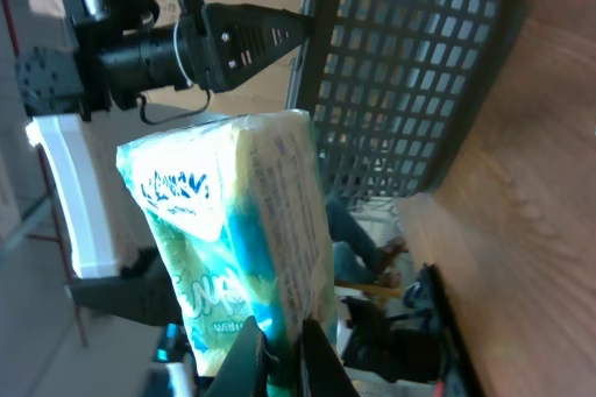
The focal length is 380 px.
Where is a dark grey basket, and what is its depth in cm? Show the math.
Pixel: (391, 82)
Opposite edges: (290, 93), (484, 93)
Size in the image = 484 - 290 = 194 px
Physical size ~ 27.9 cm
Distance from the camera = focal length * physical size / size in the image = 380 * 27.9 / 194 = 54.6 cm
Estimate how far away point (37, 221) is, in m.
3.197
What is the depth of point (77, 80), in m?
0.349
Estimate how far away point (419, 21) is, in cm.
46.3
